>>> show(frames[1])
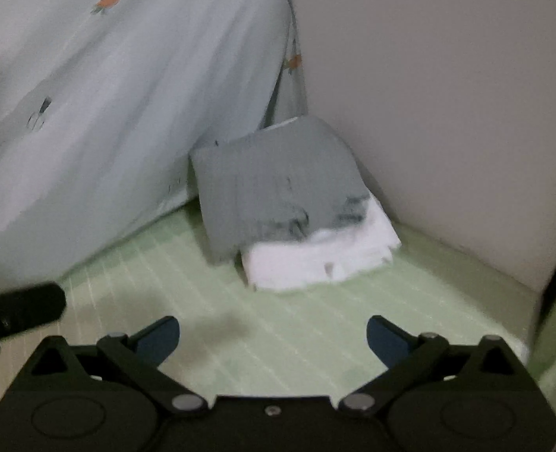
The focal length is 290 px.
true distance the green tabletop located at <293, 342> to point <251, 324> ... 6.2 cm
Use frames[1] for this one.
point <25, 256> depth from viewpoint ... 33.7 cm
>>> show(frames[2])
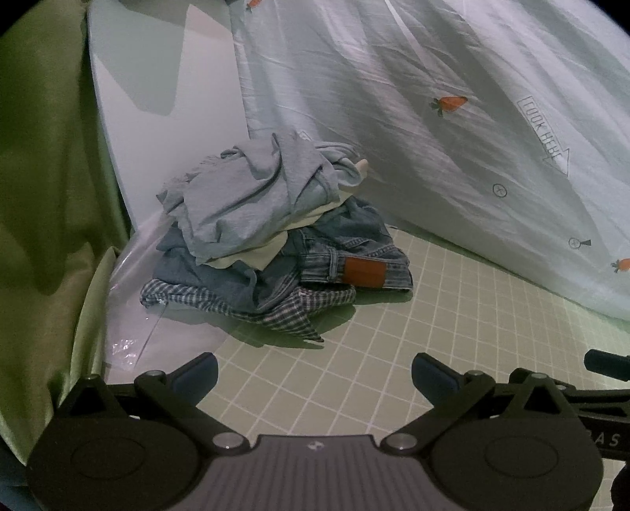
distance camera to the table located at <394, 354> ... 37.5 cm
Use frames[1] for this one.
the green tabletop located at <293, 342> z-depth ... 32.9 cm
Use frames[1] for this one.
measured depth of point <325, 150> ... 48.6 cm
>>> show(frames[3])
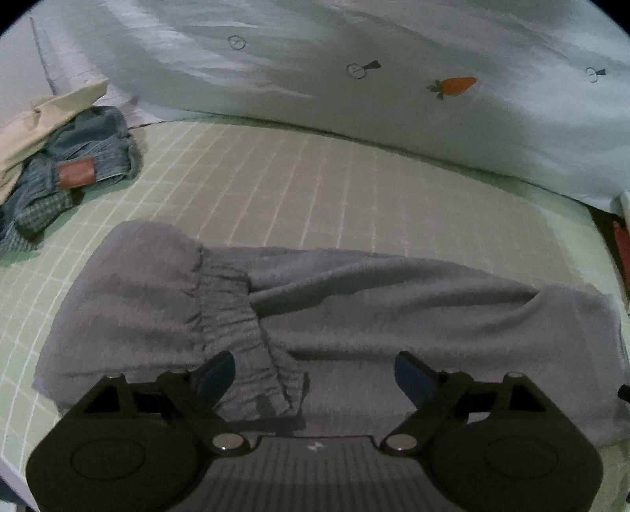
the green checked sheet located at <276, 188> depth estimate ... 36.0 cm
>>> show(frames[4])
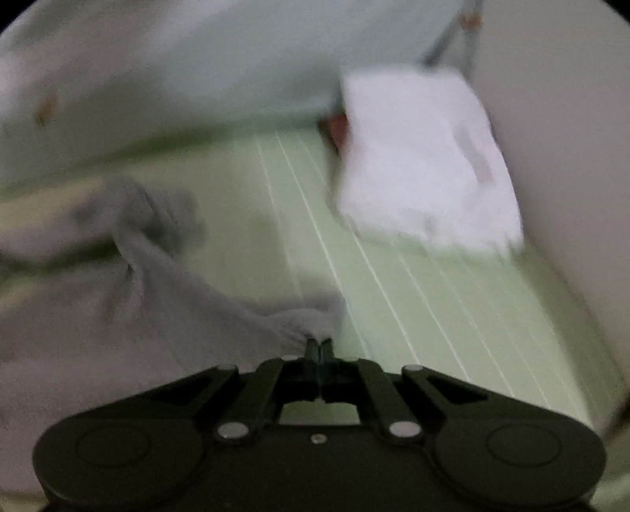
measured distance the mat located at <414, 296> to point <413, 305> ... 1.2 cm
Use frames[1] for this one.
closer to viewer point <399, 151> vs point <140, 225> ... point <399, 151>
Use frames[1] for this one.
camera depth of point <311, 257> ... 39.5 cm
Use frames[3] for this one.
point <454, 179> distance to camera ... 42.1 cm
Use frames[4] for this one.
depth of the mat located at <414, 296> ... 26.9 cm
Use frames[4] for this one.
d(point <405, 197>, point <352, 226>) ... 6.9 cm
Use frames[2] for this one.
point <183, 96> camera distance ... 45.2 cm
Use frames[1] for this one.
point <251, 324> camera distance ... 35.9 cm
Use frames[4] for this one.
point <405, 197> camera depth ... 30.1 cm
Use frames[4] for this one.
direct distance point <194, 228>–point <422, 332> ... 25.7 cm
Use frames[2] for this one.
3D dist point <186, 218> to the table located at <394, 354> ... 33.9 cm
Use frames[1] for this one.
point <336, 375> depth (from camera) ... 28.3 cm
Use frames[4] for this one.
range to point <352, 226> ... 32.9 cm
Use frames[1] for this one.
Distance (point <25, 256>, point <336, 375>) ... 48.8 cm
